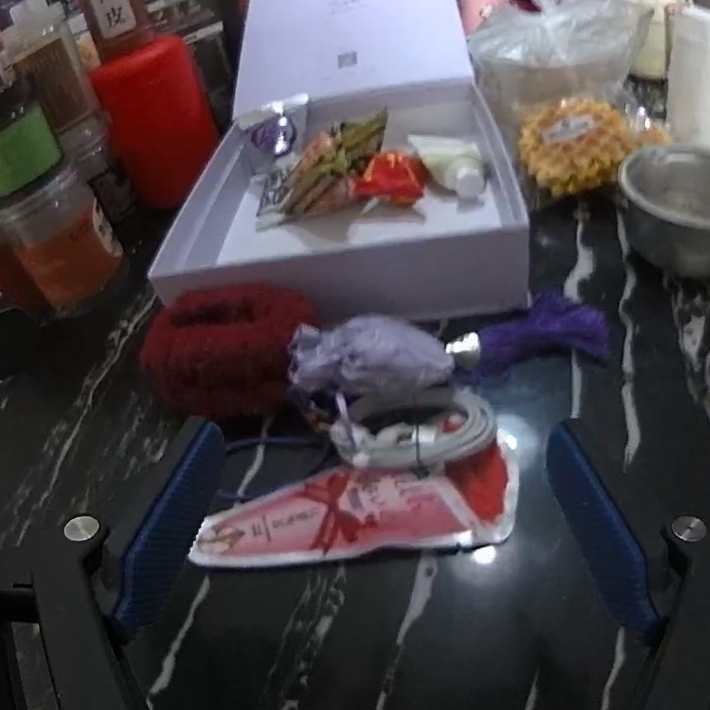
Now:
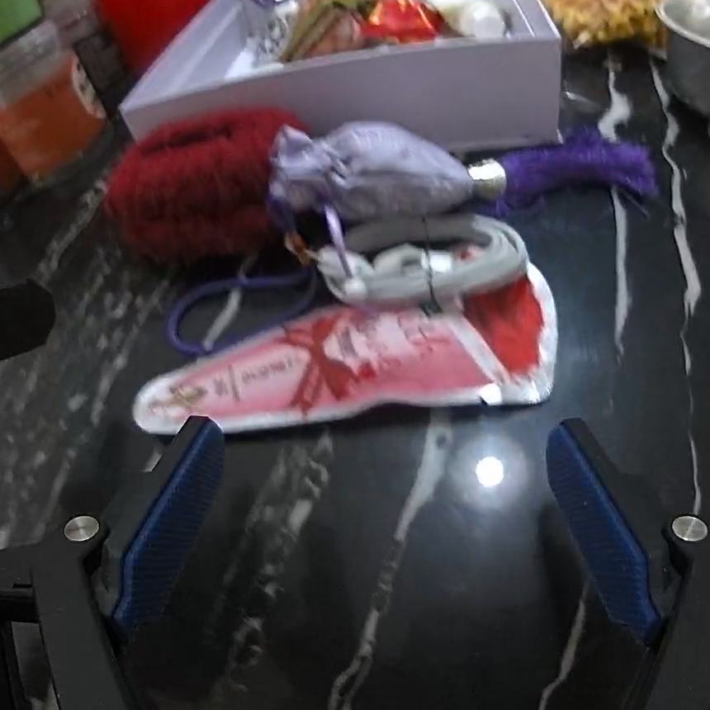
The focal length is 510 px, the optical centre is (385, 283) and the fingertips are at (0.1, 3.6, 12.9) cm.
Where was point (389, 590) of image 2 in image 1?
[393, 679]
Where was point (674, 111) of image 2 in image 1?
[633, 262]
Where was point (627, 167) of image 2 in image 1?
[585, 332]
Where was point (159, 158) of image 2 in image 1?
[190, 333]
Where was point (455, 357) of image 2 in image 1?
[438, 511]
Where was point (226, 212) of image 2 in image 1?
[251, 386]
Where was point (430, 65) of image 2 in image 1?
[417, 253]
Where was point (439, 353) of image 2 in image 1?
[426, 507]
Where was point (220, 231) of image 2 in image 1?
[246, 400]
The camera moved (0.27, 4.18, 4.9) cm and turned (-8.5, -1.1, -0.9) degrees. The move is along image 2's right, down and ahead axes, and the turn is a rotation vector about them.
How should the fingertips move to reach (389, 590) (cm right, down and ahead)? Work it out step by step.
Same point in image 1: (393, 679)
Lens distortion: too large to triangulate
Depth by eye: about 12.5 cm
Right of the camera: about 0.1 cm
Down from the camera: about 8.7 cm
Offset = (right, down, depth) - fingertips = (0.1, 8.7, 12.5) - (0.1, 3.6, 12.9) = (0.0, 5.1, -0.4) cm
Would the fingertips close on that exact spot? no
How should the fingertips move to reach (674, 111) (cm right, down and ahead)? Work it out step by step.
Same point in image 1: (633, 262)
Lens distortion: too large to triangulate
Depth by eye: about 24.0 cm
Right of the camera: about 16.2 cm
Down from the camera: about -9.6 cm
Offset = (right, down, depth) - fingertips = (16.2, -9.6, 24.0) - (0.1, 3.6, 12.9) = (16.1, -13.2, 11.1) cm
Would the fingertips close on that exact spot? no
